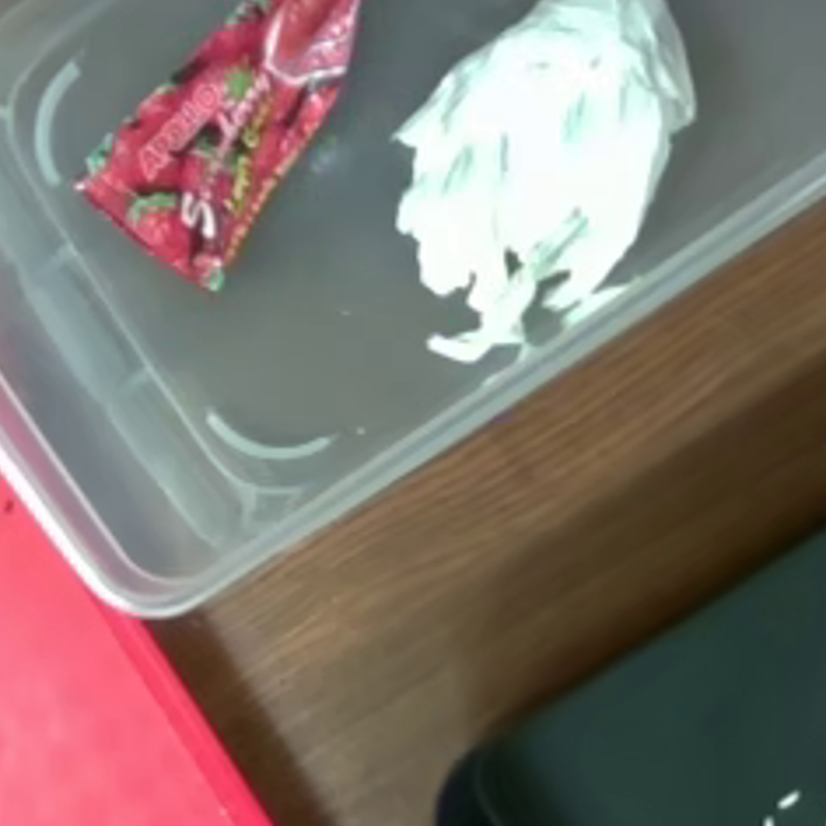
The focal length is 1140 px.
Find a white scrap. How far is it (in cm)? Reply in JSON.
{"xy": [551, 138], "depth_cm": 31.7}
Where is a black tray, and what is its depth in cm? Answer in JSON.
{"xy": [677, 799], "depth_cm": 33.9}
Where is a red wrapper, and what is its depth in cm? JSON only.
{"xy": [253, 68], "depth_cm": 33.9}
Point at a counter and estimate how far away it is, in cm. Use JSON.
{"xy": [320, 642], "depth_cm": 35.6}
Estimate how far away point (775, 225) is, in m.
0.32
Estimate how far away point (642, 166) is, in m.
0.31
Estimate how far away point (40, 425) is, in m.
0.27
